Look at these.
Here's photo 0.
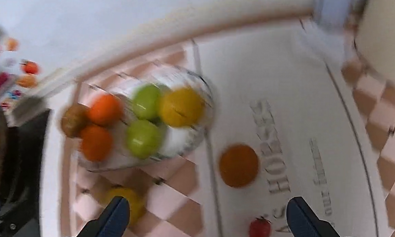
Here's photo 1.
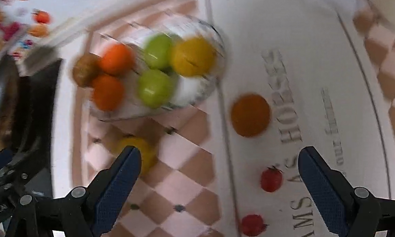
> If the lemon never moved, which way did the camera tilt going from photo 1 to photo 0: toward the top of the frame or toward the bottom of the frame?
toward the top of the frame
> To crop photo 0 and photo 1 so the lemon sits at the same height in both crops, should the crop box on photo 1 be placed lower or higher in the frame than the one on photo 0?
higher
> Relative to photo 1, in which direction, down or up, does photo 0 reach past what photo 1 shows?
up
